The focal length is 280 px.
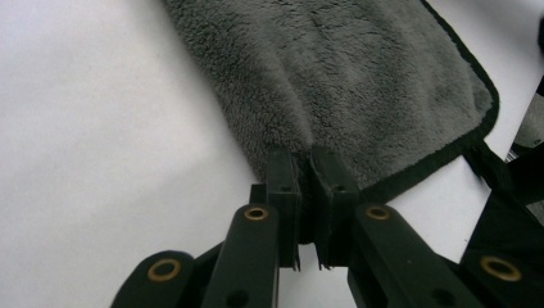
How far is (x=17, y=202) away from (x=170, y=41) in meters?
0.09

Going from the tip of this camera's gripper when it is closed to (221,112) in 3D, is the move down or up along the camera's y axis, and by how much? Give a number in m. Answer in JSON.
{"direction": "up", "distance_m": 0.025}

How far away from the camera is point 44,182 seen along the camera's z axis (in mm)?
101

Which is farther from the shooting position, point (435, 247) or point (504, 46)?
point (504, 46)

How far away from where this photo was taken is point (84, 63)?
0.12 meters

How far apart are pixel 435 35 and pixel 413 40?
1.04 inches

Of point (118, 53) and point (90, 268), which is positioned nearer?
point (90, 268)

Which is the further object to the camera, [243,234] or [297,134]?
[297,134]

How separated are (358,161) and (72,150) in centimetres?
11.8

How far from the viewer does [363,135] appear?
0.13 metres

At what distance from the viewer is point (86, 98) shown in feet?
0.38

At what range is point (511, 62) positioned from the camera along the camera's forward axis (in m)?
0.21

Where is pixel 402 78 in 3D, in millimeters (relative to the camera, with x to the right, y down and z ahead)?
(73, -42, 155)

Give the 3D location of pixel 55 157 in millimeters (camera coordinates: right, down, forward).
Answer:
(-83, 1, 105)

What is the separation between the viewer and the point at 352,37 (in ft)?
0.52

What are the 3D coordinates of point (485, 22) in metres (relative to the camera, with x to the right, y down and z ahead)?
(0.169, -0.104, 0.219)

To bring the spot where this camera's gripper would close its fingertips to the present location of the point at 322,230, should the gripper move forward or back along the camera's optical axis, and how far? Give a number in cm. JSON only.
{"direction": "back", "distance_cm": 3.1}

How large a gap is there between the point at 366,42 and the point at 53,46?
0.511ft

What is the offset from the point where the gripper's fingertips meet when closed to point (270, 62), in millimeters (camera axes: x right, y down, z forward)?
(-11, -47, 7)

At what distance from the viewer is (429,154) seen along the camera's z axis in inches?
5.77

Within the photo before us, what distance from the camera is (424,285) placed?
4.8 cm

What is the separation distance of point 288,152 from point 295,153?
0.01 meters

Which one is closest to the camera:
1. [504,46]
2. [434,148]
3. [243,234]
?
[243,234]

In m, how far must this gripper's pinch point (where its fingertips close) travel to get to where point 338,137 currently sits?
0.03

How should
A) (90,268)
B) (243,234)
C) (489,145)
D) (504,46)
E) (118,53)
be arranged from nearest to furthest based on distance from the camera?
(243,234)
(90,268)
(118,53)
(489,145)
(504,46)

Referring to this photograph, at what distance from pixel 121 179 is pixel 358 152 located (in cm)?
10.1

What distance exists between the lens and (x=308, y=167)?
102 mm
